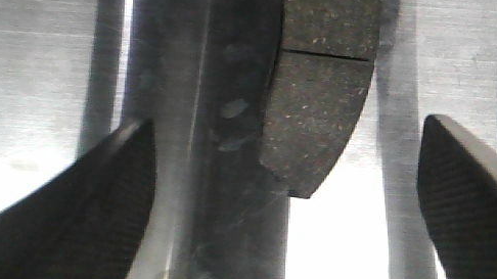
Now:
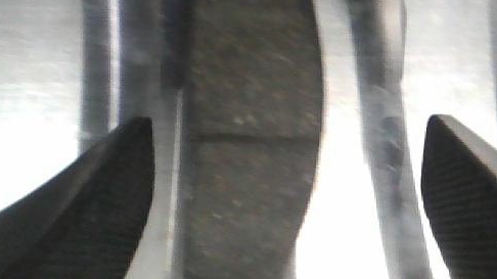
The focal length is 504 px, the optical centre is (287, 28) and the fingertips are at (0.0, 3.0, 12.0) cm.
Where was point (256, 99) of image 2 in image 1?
[330, 25]
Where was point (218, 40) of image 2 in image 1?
out of view
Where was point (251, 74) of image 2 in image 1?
[329, 4]
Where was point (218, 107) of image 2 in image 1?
[300, 29]
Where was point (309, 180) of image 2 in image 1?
[362, 94]
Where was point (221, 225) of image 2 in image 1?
[290, 124]
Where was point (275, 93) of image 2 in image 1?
[345, 21]
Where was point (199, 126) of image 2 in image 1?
[284, 42]
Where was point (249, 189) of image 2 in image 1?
[314, 96]
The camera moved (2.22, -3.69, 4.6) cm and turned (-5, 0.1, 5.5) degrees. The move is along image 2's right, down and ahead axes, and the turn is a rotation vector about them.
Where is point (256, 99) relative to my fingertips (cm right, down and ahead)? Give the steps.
Same point in image 1: (330, 25)
Lens distortion: small
Corrected for the turn = (330, 25) rotated by (5, -0.1, -5.5) degrees = (327, -23)
Shift in y = -23 − 99 = -122 px
Pixels from centre = -23 − 28 = -51 px
Depth = (focal length × move down − pixels from centre × move ahead) ÷ shift = (504 × (-3.69) − (-51) × 4.6) ÷ (-122) = (-1859.76 − (-234.6)) ÷ (-122) = -1625.16 ÷ (-122) = 13.3 cm
Right of the camera = (x − centre x) × depth ÷ focal length = (256 − 287) × 13.3 ÷ 504 = -0.8 cm
Down from the camera = (y − centre y) × depth ÷ focal length = (99 − 28) × 13.3 ÷ 504 = 1.9 cm
Offset = (right, down, depth) − fingertips = (-0.8, 1.9, 13.3) − (0.0, 3.0, 12.0) = (-0.8, -1.1, 1.3) cm
Between the fingers? no
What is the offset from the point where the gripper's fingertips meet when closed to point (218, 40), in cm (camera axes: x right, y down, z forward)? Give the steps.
Same point in image 1: out of view, so can't triangulate
Depth by eye ≈ 12.7 cm
Right of the camera = (x − centre x) × depth ÷ focal length = (218 − 287) × 12.7 ÷ 504 = -1.7 cm
Down from the camera = (y − centre y) × depth ÷ focal length = (40 − 28) × 12.7 ÷ 504 = 0.3 cm
Offset = (right, down, depth) − fingertips = (-1.7, 0.3, 12.7) − (0.0, 3.0, 12.0) = (-1.7, -2.7, 0.7) cm
Between the fingers? no
